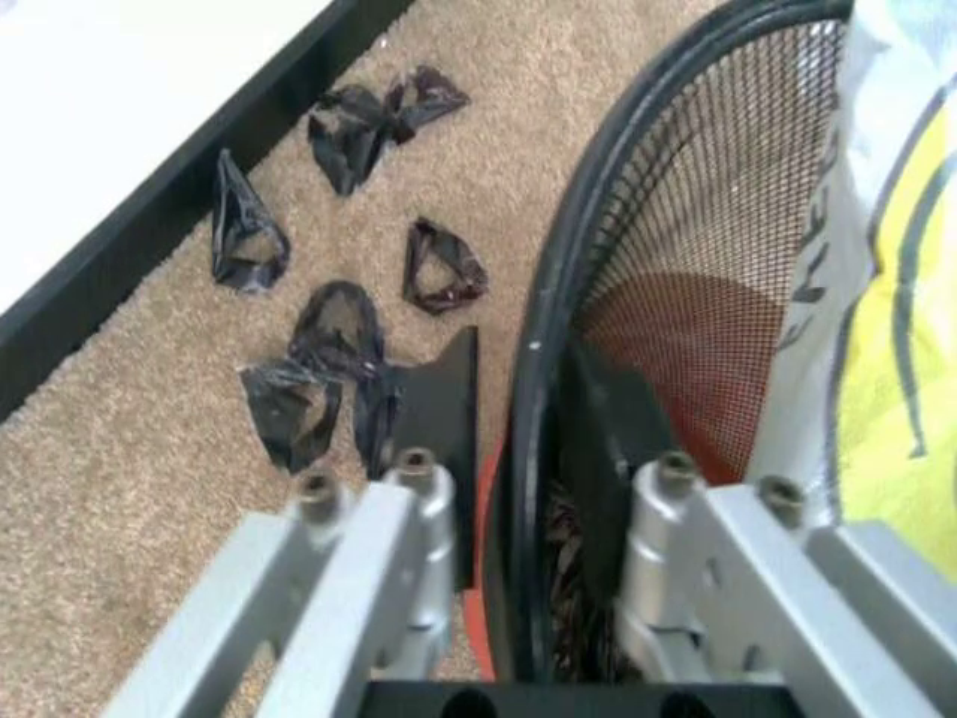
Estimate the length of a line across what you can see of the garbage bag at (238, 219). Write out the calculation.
True span ≈ 4.0 cm
Endpoints: (213, 219), (272, 219)
Span in the image = 272 - 213 = 59 px
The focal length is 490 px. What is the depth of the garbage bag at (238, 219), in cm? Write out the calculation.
Distance = focal length · true span / span in the image = 490 · 4.0 / 59 = 33.2 cm
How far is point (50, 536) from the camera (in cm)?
29.7
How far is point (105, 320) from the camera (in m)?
0.324
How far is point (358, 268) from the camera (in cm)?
36.7
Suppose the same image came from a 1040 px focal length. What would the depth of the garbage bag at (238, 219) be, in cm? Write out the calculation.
Distance = focal length · true span / span in the image = 1040 · 4.0 / 59 = 70.5 cm
